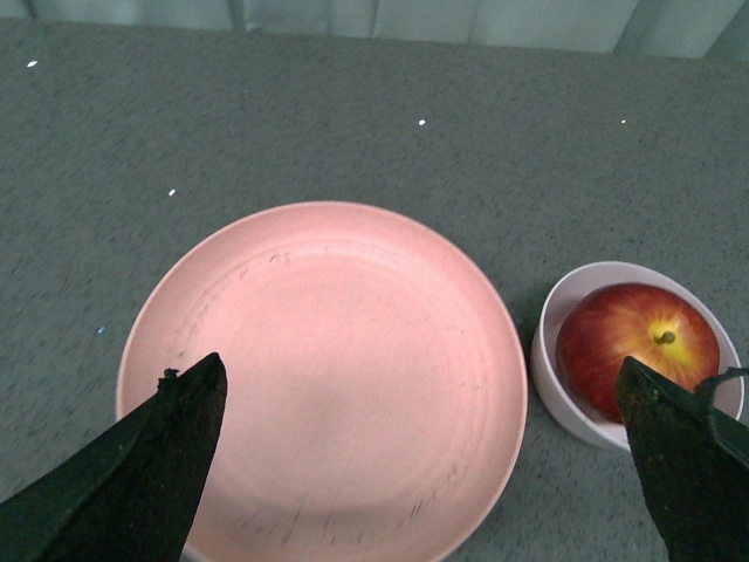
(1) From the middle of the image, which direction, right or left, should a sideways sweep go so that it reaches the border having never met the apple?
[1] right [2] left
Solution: 2
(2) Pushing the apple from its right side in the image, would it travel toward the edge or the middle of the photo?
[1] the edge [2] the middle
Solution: 2
